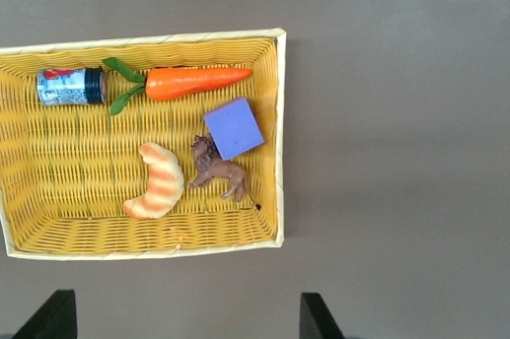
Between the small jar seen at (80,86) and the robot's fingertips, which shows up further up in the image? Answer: the small jar seen at (80,86)
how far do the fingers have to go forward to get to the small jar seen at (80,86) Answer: 0.334 m
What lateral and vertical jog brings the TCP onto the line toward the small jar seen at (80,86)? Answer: left: 0.159 m / up: 0.118 m
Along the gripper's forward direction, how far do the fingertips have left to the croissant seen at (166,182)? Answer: 0.368 m
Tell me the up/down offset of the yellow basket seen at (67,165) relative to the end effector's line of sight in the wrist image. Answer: up: 0.010 m
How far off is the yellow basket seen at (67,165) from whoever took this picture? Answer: 0.558 m
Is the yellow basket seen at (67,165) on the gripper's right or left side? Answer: left
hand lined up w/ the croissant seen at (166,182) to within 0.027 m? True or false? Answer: false
